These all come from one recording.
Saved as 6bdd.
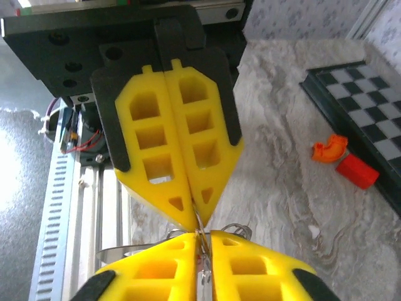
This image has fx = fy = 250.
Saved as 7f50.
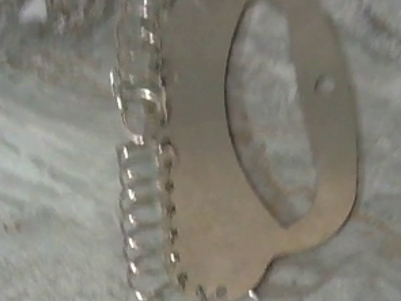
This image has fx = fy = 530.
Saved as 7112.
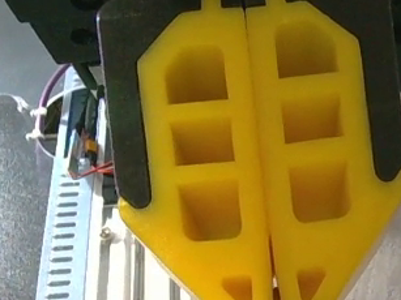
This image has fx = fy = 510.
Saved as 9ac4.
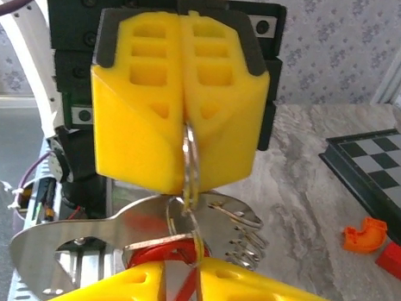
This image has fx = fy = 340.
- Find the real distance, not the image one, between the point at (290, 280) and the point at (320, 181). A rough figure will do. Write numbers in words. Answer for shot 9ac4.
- nine inches
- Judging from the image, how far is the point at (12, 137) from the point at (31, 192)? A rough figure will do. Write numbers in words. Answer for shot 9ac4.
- six inches
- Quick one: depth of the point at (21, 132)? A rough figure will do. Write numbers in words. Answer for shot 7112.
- twenty-one inches
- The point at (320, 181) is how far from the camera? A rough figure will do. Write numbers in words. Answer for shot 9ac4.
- twenty-five inches
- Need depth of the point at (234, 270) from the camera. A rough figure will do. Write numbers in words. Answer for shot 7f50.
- eight inches
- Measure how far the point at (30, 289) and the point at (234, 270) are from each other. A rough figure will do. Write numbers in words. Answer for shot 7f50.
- four inches
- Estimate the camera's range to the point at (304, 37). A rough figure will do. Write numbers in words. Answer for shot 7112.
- four inches
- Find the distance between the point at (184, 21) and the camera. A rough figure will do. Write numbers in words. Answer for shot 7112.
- four inches
